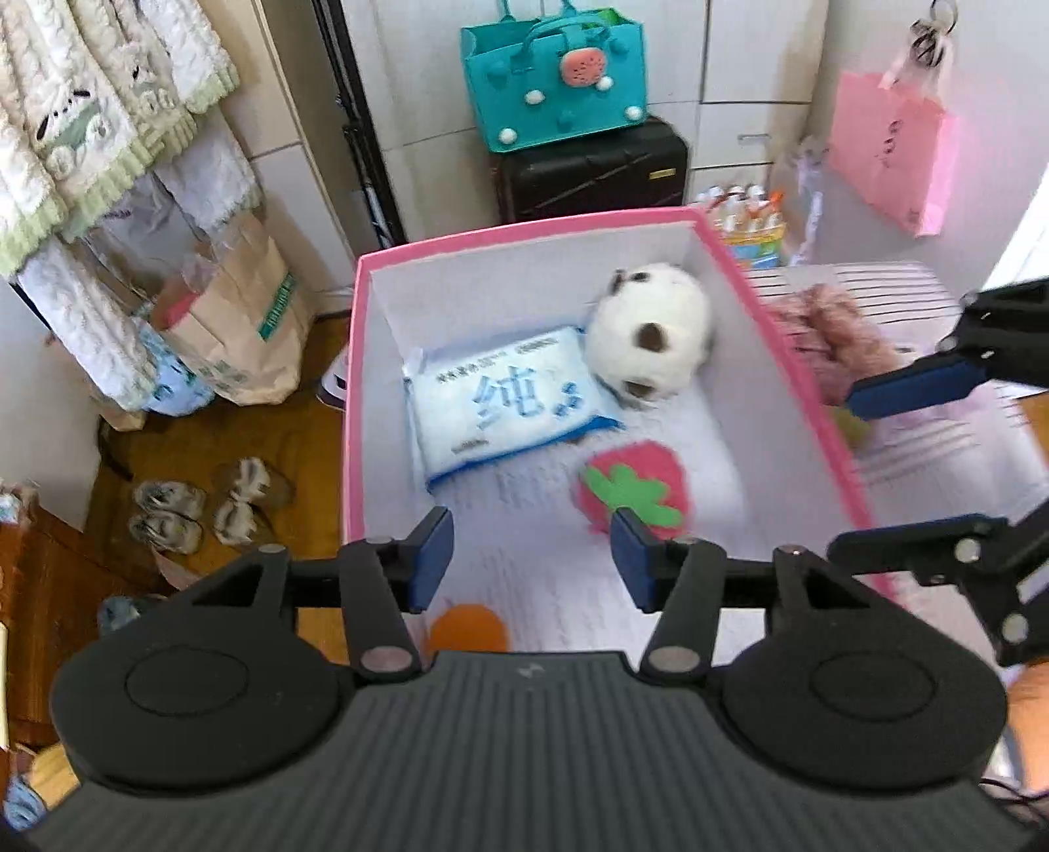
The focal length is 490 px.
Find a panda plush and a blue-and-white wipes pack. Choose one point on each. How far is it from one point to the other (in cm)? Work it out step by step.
Panda plush: pixel (650, 329), depth ≈ 24.9 cm
Blue-and-white wipes pack: pixel (526, 394), depth ≈ 30.3 cm
Offset across the image ≈ 7.3 cm
Depth offset = 30.3 - 24.9 = 5.4 cm
Total distance = √(offset across the image² + depth offset²) = √(7.3² + 5.4²) = 9.1 cm
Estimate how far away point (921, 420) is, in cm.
29.5
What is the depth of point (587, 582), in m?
0.257
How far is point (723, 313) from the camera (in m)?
0.262
